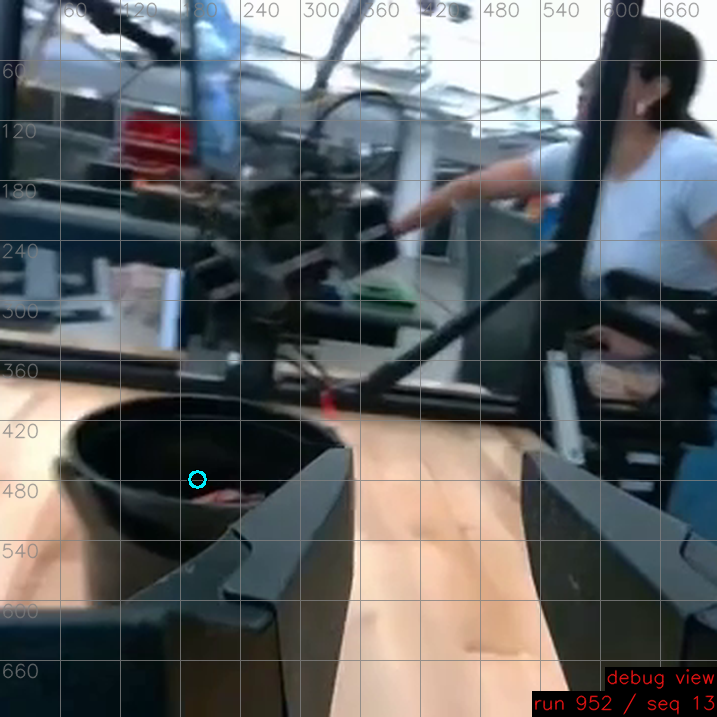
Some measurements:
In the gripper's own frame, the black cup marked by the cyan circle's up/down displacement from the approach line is 0.152 m down.
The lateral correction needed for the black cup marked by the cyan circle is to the left.
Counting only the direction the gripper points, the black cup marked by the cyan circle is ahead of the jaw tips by 0.262 m.
